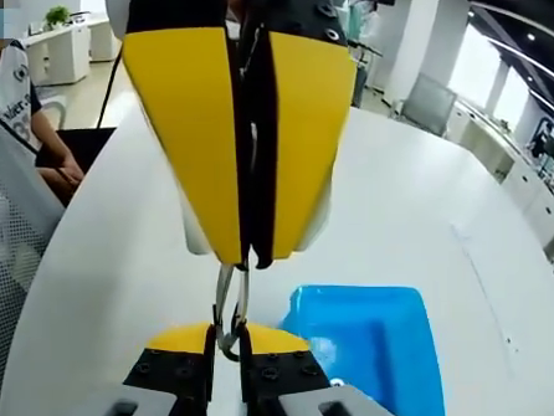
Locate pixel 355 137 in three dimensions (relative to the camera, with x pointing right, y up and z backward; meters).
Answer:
(0.175, 0.151, -0.542)

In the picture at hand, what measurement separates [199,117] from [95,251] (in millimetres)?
224

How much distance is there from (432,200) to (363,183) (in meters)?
0.166

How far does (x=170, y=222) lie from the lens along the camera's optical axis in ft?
0.822

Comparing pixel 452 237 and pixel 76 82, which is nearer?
pixel 452 237

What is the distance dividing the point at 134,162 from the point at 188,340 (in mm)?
291

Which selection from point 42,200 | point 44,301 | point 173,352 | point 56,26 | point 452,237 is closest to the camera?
point 173,352

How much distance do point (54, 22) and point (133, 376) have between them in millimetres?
3826

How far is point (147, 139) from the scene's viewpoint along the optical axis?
1.139 feet

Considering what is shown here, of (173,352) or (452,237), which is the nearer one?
(173,352)

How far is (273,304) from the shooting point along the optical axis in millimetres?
217

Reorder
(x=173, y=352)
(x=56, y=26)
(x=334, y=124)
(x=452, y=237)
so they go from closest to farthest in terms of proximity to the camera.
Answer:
(x=334, y=124) → (x=173, y=352) → (x=452, y=237) → (x=56, y=26)

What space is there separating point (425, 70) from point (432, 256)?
4.185 m

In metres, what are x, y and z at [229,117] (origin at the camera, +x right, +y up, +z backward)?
(-0.009, 0.017, -0.046)

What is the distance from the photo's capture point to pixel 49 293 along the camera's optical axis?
15.1 centimetres

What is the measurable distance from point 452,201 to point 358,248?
33.5 centimetres

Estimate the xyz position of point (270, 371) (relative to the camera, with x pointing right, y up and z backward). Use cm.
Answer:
(0.0, -5.1, -7.0)

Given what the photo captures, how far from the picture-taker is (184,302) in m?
0.195

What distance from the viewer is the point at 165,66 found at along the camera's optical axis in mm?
41

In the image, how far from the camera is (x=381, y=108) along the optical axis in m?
3.455

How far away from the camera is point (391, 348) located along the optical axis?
0.200 m

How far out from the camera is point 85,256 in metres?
0.191

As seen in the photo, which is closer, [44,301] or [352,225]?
[44,301]
